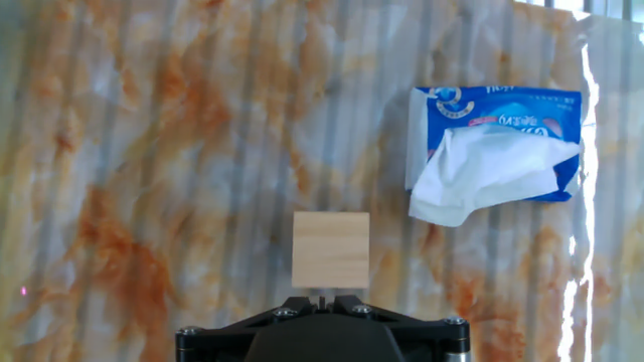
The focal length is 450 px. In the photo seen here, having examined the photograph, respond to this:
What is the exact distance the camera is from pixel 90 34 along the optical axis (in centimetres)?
41.8

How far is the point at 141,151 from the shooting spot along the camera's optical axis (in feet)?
1.353

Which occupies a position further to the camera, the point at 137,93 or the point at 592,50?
the point at 592,50

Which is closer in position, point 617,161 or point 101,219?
point 101,219

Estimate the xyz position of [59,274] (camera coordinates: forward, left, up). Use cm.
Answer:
(39.9, 23.3, -7.6)

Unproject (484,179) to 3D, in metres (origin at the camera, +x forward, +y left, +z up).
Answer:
(0.374, -0.130, 0.007)

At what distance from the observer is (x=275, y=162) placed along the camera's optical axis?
0.419 metres

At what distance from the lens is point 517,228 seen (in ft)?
1.398

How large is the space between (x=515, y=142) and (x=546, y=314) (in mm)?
168

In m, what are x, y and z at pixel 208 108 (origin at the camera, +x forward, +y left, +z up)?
(0.419, 0.108, 0.073)

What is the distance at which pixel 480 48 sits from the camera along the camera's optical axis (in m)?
0.438

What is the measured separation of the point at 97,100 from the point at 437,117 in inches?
11.95

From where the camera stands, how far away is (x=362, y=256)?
358 millimetres

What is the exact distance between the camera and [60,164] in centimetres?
40.7

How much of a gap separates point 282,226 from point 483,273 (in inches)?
7.50

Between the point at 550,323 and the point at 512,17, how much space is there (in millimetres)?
292

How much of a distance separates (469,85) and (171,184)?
0.961ft

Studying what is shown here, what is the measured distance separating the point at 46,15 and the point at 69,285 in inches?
9.69

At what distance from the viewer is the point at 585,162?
1.428 feet

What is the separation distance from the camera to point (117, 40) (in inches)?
16.50
